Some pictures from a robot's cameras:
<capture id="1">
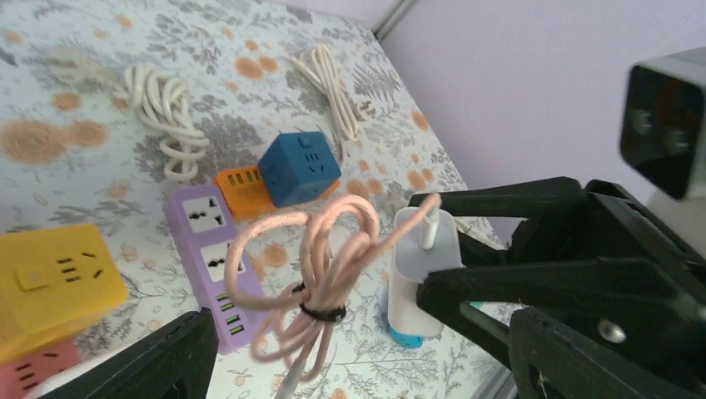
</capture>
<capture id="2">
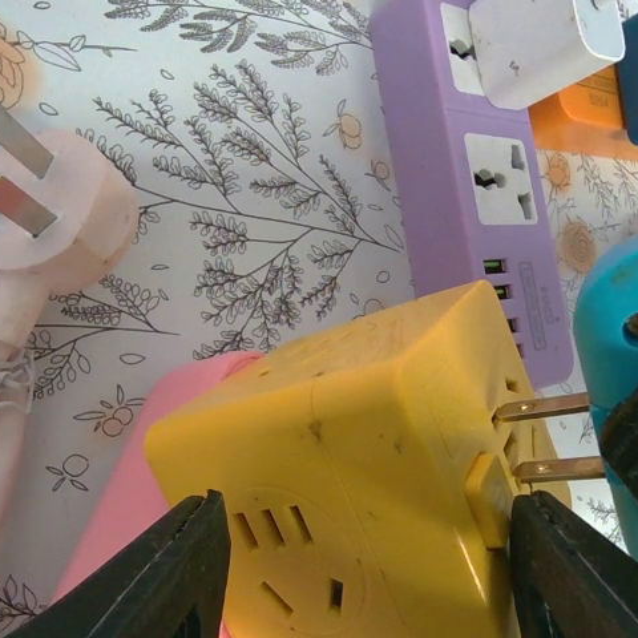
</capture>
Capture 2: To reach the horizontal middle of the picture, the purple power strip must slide left.
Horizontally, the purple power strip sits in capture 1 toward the left.
